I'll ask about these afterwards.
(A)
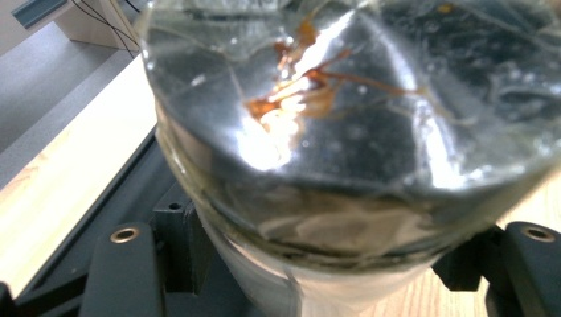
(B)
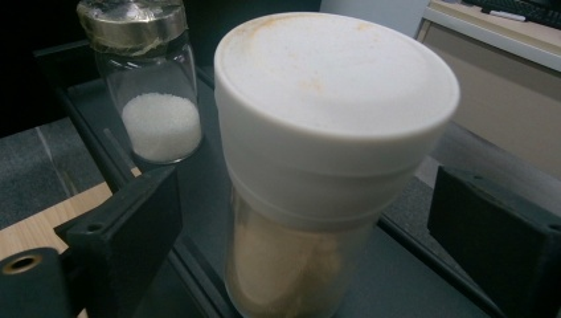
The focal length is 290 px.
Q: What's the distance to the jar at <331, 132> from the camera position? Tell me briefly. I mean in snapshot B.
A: 5.3 cm from the camera.
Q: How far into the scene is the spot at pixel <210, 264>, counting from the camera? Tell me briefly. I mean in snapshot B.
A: Roughly 16.6 cm.
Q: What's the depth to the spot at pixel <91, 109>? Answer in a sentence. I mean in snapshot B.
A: Its depth is about 25.0 cm.
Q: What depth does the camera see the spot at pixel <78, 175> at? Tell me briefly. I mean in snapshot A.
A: Roughly 28.5 cm from the viewpoint.
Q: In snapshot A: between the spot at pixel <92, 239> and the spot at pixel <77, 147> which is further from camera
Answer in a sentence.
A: The spot at pixel <77, 147> is the farther one.
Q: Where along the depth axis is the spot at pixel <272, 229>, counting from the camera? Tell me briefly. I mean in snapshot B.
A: Depth: 8.4 cm.
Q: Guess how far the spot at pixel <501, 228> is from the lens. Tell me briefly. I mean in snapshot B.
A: Roughly 7.1 cm from the viewpoint.
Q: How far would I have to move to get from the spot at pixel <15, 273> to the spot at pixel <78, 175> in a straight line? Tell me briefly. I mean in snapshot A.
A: Somewhere around 9.5 cm.
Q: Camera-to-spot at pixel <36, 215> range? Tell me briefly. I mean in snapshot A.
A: Roughly 26.1 cm from the viewpoint.
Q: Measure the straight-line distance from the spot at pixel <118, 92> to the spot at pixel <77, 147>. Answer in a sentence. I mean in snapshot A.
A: I get 8.6 cm.
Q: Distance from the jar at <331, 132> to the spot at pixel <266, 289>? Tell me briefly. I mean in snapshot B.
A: About 8.3 cm apart.
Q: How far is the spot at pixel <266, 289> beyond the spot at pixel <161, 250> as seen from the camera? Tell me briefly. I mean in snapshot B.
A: 3.1 cm, approximately.
